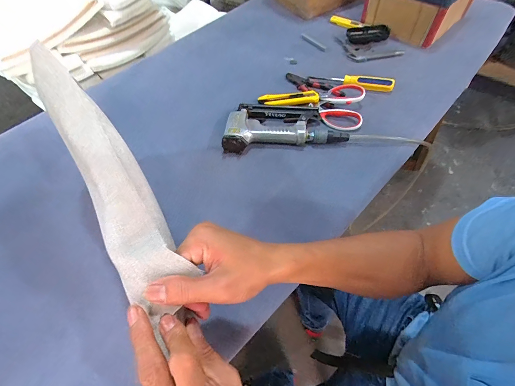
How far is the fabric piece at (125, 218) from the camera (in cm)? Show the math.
Endpoints: (30, 53), (183, 320)
Physical size ≈ 32.7 cm
Apparent size = √((183 - 30)² + (320 - 53)²) = 308 px
Focal length ≈ 270 px
Distance from the camera = focal length × physical size / apparent size = 270 × 32.7 / 308 = 28.7 cm
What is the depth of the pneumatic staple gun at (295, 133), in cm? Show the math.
Endpoints: (222, 147), (348, 133)
Physical size ≈ 27.4 cm
Apparent size = √((348 - 222)² + (147 - 133)²) = 127 px
Distance from the camera = focal length × physical size / apparent size = 270 × 27.4 / 127 = 58.3 cm
